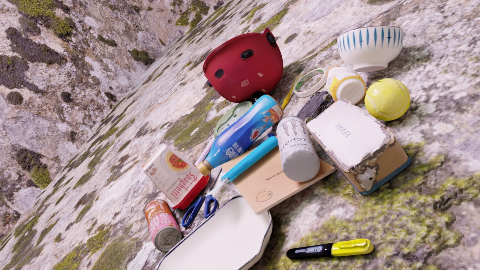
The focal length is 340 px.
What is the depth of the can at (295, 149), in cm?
58.7
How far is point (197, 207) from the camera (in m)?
0.747
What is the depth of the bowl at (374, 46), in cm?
64.6
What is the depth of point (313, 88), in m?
0.792
